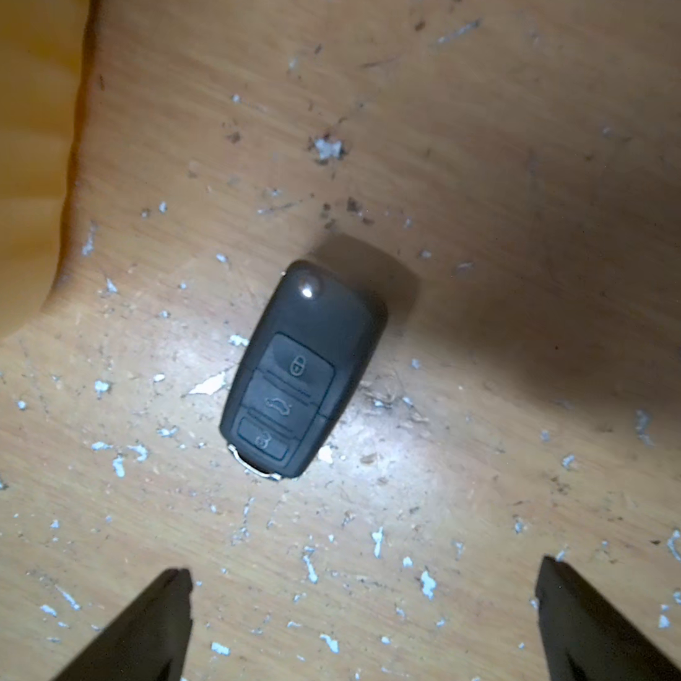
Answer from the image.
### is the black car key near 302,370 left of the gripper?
yes

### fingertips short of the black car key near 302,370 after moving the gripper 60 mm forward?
no

